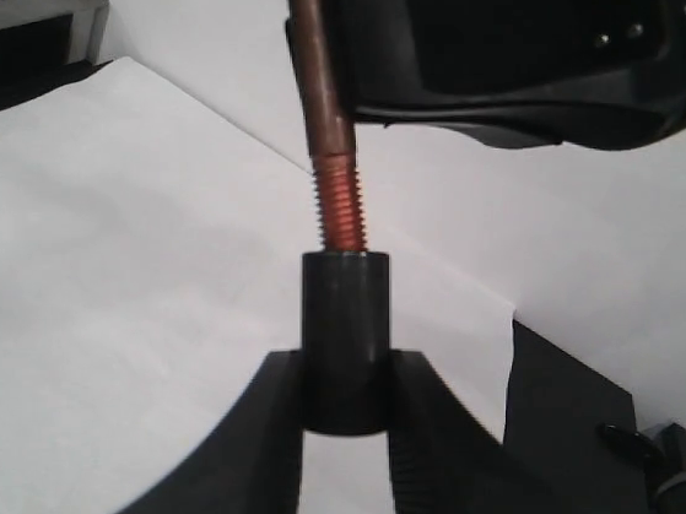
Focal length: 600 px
> In this picture, how far from the camera is the black sleeve @ 346,315?
Options: 1.4 in | 2.5 in | 4.5 in | 0.8 in
4.5 in
> What's the depth of the copper bolt @ 318,88 in this frame?
Options: 2.9 in | 4.8 in
4.8 in
> Compute the depth difference, the spot at pixel 255,146 minus the spot at pixel 512,54.
Options: 9.2 in | 14.9 in | 24.0 in | 5.7 in
24.0 in
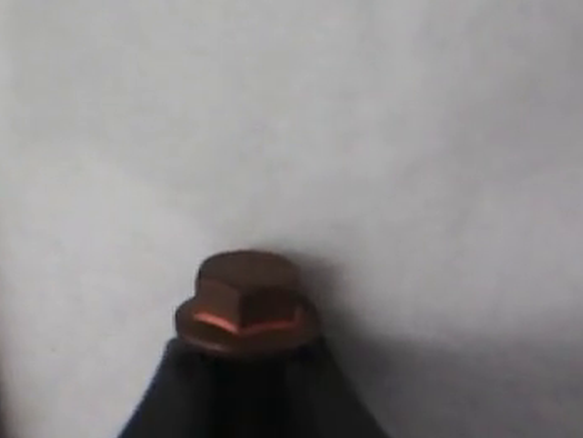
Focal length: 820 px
> In this picture, how far from the camera is the bolt @ 246,298?
Options: 5.8 in | 2.8 in | 4.0 in | 1.9 in
4.0 in
> What's the depth of the spot at pixel 62,114 in this frame?
Options: 18.4 in | 4.7 in | 9.3 in
4.7 in
